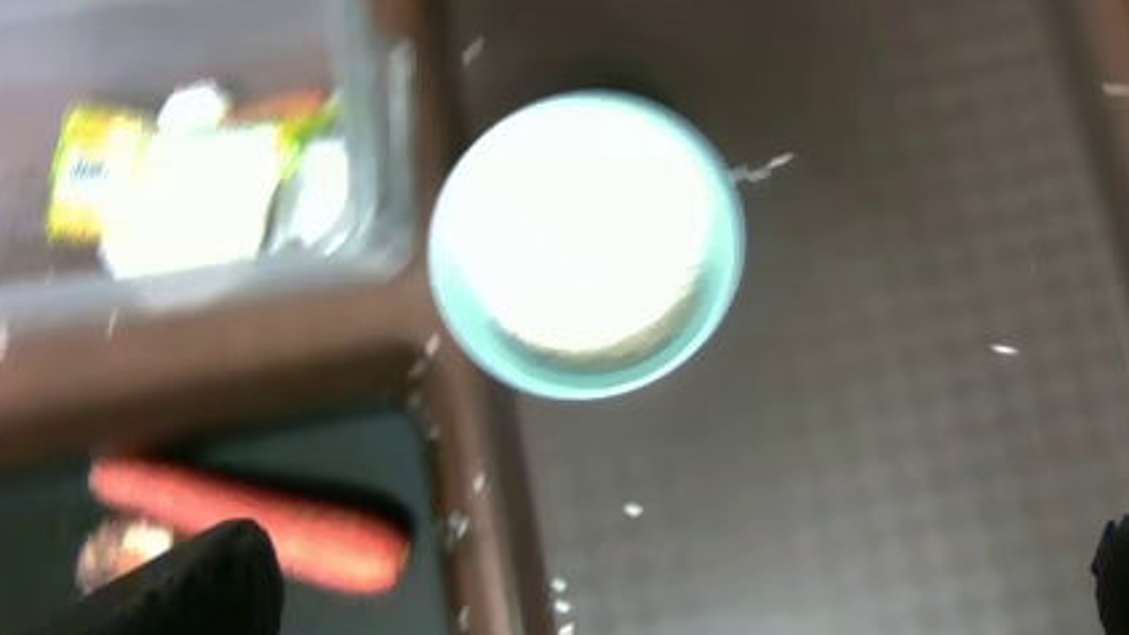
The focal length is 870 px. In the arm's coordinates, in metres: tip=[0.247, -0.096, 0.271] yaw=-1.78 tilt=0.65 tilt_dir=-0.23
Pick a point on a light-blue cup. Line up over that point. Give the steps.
Light-blue cup: at (535, 372)
Spot straight below the gripper: (673, 459)
Offset right in the image ≈ -0.057 m
Offset up in the image ≈ 0.034 m
Image right, in the arm's axes = (cos(yaw), sin(yaw)) = (cos(-1.78), sin(-1.78)) = (-0.208, -0.978)
Image up, in the arm's axes = (-sin(yaw), cos(yaw)) = (0.978, -0.208)
Move = offset right × image right + offset up × image up = -0.057 × (-0.208, -0.978) + 0.034 × (0.978, -0.208) = (0.045, 0.049) m
Target = tip + move = (0.247, -0.096) + (0.045, 0.049) = (0.292, -0.047) m
Length of the move = √(0.045² + 0.049²) = 0.067 m
Lined up before the move (within 0.02 m)? 0.067 ≥ 0.02, so no
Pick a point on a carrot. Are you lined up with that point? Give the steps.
Carrot: at (340, 545)
Spot straight below the gripper: (673, 459)
Offset right in the image ≈ -0.131 m
Offset up in the image ≈ -0.035 m
Image right, in the arm's axes = (cos(yaw), sin(yaw)) = (cos(-1.78), sin(-1.78)) = (-0.208, -0.978)
Image up, in the arm's axes = (-sin(yaw), cos(yaw)) = (0.978, -0.208)
Move = offset right × image right + offset up × image up = -0.131 × (-0.208, -0.978) + (-0.035) × (0.978, -0.208) = (-0.007, 0.135) m
Target = tip + move = (0.247, -0.096) + (-0.007, 0.135) = (0.240, 0.039) m
Length of the move = √((-0.007)² + 0.135²) = 0.135 m
Lined up (within 0.02 m)? 0.135 ≥ 0.02, so no
